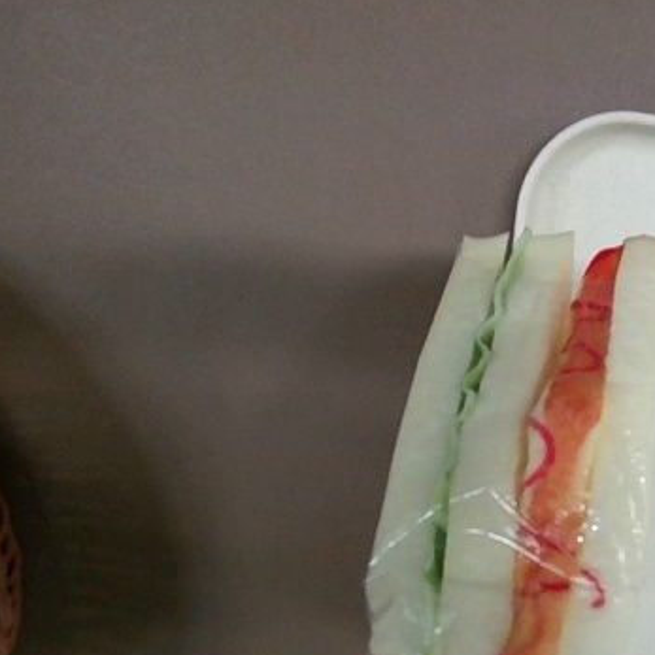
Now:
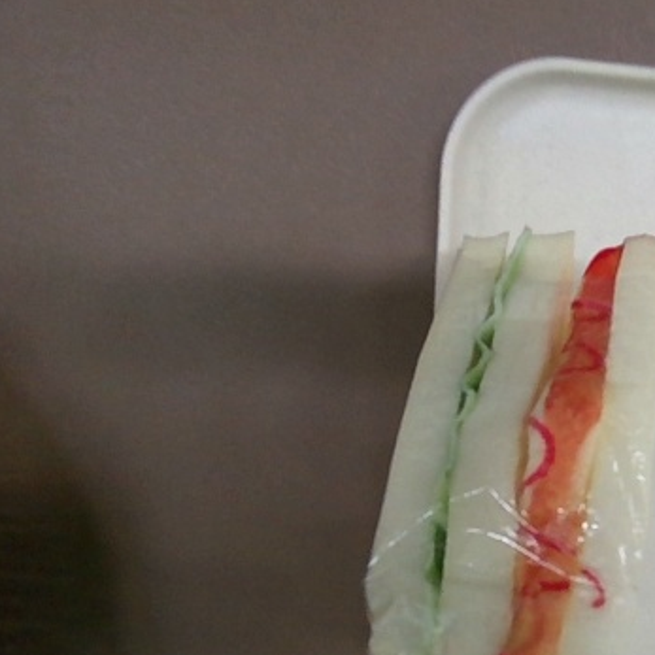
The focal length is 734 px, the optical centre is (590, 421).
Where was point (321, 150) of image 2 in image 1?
[403, 183]
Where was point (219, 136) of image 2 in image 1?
[308, 167]
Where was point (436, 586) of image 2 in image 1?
moved
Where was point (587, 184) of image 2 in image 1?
[647, 223]
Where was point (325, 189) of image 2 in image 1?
[404, 219]
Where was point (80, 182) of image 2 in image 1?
[175, 204]
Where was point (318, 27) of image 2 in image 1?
[406, 71]
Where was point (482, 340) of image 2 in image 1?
moved
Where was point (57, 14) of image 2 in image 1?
[167, 52]
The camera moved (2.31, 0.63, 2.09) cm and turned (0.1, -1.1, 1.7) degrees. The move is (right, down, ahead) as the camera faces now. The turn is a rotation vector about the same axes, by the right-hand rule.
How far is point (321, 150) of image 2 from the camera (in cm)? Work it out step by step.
Match in image 1: (403, 183)
Lens distortion: small
With the camera's turn undone = (403, 183) rotated by (-0.1, 1.1, -1.7) degrees = (411, 191)
Disparity in x = 411 - 321 = 90 px
Pixels from centre = 411 - 590 = -179 px
Depth = (focal length * move right - pixels from centre * move ahead) / disparity = (734 * 2.31 - (-179) * 2.09) / 90 = (1695.54 - (-374.11)) / 90 = 2069.65 / 90 = 23.0 cm
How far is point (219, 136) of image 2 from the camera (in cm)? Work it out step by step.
Match in image 1: (308, 167)
Lens distortion: small
With the camera's turn undone = (308, 167) rotated by (-0.1, 1.1, -1.7) degrees = (317, 178)
Disparity in x = 317 - 219 = 98 px
Pixels from centre = 317 - 590 = -273 px
Depth = (focal length * move right - pixels from centre * move ahead) / disparity = (734 * 2.31 - (-273) * 2.09) / 98 = (1695.54 - (-570.57)) / 98 = 2266.11 / 98 = 23.1 cm
